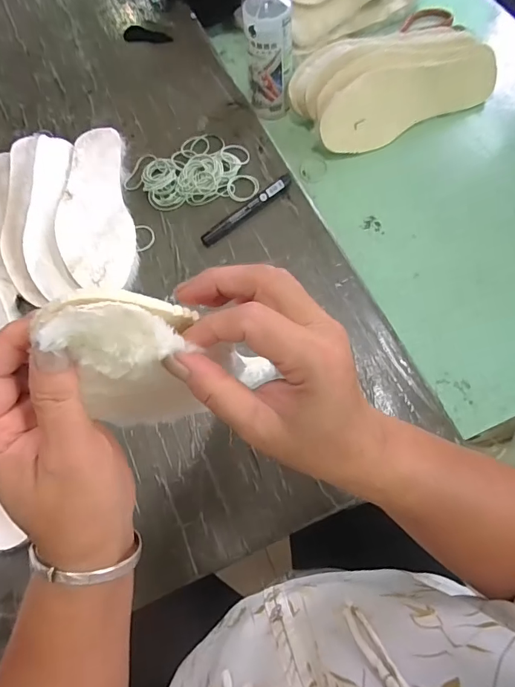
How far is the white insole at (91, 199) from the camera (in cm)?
58.9
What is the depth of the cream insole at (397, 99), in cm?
63.3
